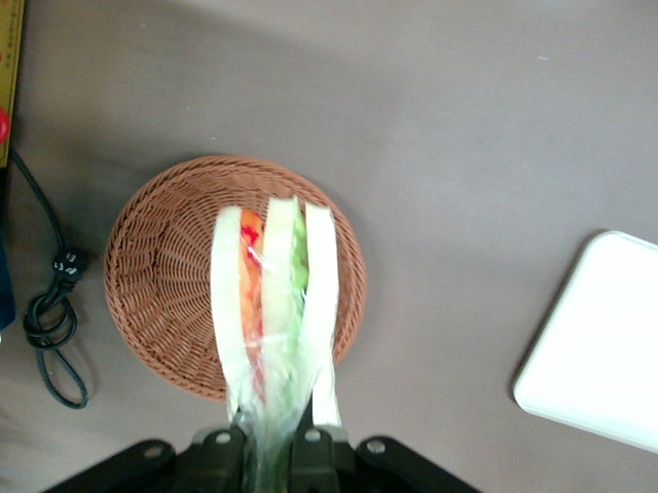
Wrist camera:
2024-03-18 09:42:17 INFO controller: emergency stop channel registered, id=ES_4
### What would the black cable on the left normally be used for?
Connecting a device to electrical power.

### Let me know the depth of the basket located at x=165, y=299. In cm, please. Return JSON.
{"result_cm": 48.0}

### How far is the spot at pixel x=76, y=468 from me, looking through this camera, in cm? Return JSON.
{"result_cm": 55.7}

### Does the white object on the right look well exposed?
No, it looks overexposed.

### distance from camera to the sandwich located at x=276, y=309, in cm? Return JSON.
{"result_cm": 16.1}

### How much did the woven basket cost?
Can't tell from the photo.

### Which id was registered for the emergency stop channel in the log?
ES_4

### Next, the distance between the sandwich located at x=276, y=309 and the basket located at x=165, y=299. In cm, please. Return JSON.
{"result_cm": 36.8}

